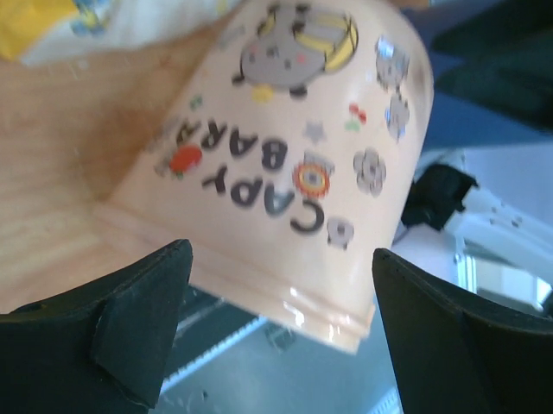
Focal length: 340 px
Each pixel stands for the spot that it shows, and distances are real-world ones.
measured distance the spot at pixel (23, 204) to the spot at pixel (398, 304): 317 millimetres
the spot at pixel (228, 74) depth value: 227 millimetres
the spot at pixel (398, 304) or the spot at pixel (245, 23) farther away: The spot at pixel (245, 23)
